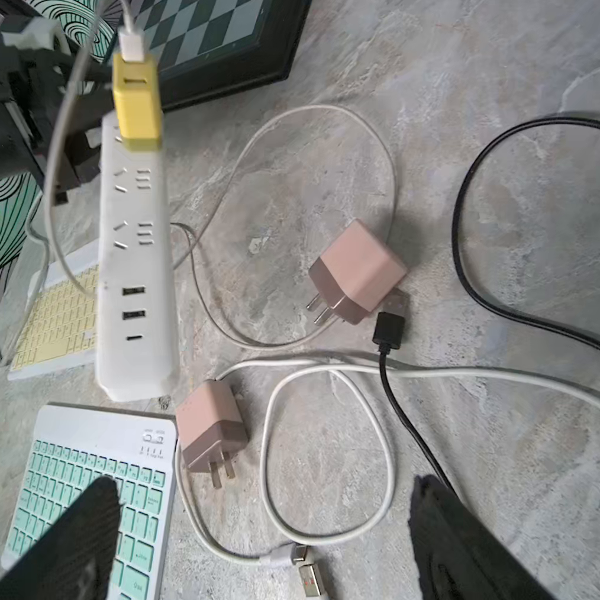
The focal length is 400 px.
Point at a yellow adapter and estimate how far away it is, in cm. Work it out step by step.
Pixel: (135, 105)
Edge pixels: (132, 60), (142, 151)
Size in the image = √((142 - 132)² + (151 - 60)²) = 92 px
Real size ≈ 5.7 cm
Depth = focal length × real size / size in the image = 400 × 5.7 / 92 = 24.8 cm
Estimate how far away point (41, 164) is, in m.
0.292
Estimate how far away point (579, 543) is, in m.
0.158
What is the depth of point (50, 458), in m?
0.417
